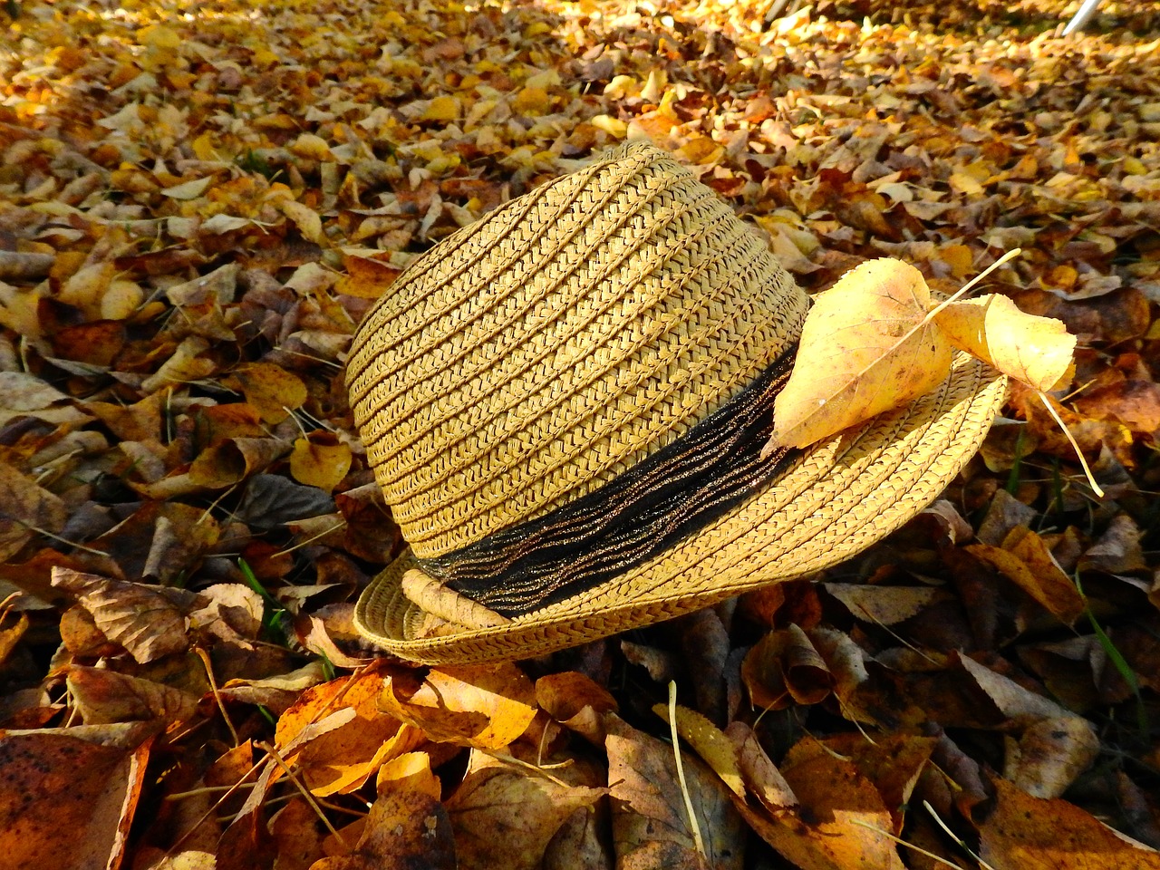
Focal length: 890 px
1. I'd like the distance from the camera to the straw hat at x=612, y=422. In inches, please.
13.3 in
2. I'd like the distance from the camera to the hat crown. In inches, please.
13.4 in
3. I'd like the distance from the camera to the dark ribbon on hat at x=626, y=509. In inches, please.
13.6 in
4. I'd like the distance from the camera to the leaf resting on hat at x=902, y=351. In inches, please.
13.0 in
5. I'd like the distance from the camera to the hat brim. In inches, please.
13.2 in
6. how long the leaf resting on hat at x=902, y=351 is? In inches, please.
4.0 in
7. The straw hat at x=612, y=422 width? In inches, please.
9.7 in
